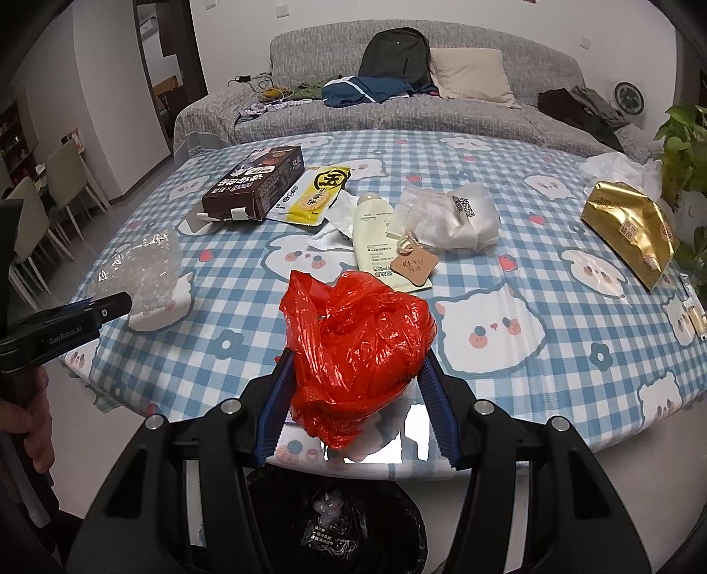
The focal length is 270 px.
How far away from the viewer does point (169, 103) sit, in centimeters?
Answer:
Point (169, 103) sits about 252.8 cm away.
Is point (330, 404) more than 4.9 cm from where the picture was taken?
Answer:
Yes
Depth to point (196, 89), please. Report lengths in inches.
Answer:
Maybe 90.0 in.
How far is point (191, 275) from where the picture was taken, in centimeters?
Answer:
Estimated at 27.3 cm.
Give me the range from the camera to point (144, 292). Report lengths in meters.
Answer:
Somewhere near 0.177 m.
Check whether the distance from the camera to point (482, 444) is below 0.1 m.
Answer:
Yes
